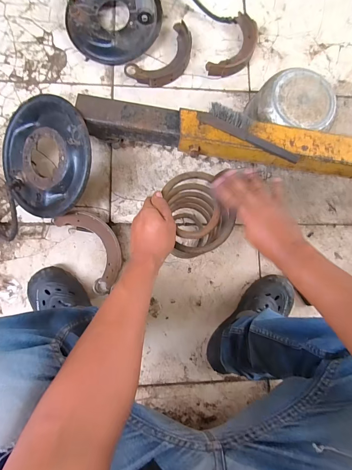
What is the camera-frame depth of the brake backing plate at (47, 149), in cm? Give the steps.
Edges: (47, 94), (47, 218)
Physical size across the view ≈ 29.1 cm
Size in pixels = 218 - 94 = 124 px
Focal length ≈ 270 px
Distance = focal length × physical size / size in pixels = 270 × 29.1 / 124 = 63.4 cm
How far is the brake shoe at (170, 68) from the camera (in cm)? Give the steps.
Edges: (129, 77), (188, 28)
Physical size across the view ≈ 22.5 cm
Size in pixels = √((188 - 129)² + (77 - 28)²) = 77 px
Distance = focal length × physical size / size in pixels = 270 × 22.5 / 77 = 78.9 cm
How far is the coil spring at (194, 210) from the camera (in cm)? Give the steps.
Edges: (194, 171), (194, 258)
Physical size across the view ≈ 16.6 cm
Size in pixels = 258 - 171 = 87 px
Distance = focal length × physical size / size in pixels = 270 × 16.6 / 87 = 51.5 cm
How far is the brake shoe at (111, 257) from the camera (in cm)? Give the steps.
Edges: (65, 214), (110, 291)
Physical size across the view ≈ 23.0 cm
Size in pixels = √((110 - 65)² + (291 - 214)²) = 89 px
Distance = focal length × physical size / size in pixels = 270 × 23.0 / 89 = 69.8 cm
